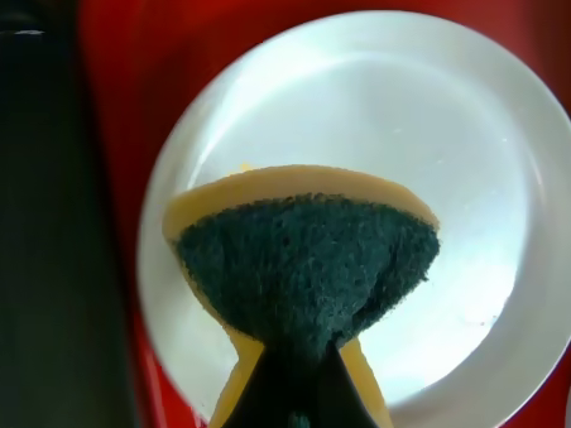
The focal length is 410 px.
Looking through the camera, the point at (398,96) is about 6.6 in away.
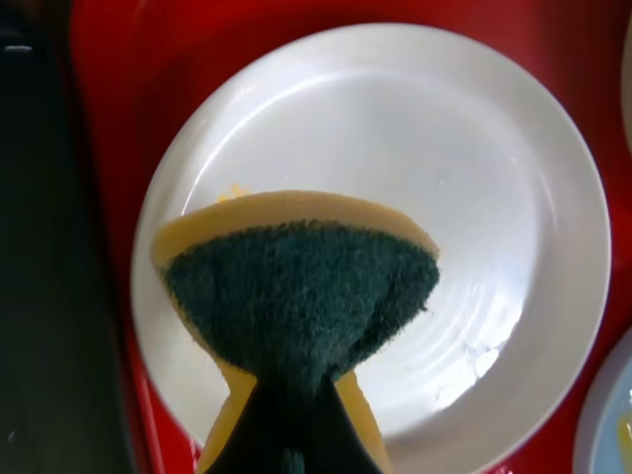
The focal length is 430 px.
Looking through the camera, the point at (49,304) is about 6.3 in away.
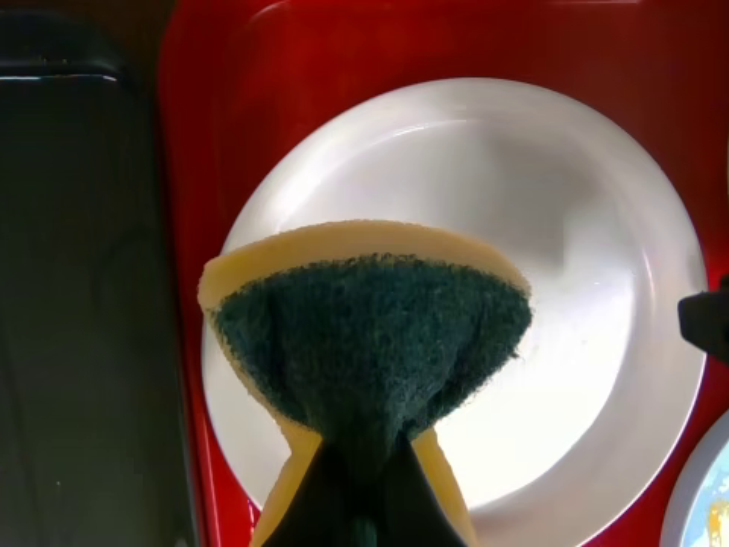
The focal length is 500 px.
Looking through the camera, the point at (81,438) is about 7.1 in away.
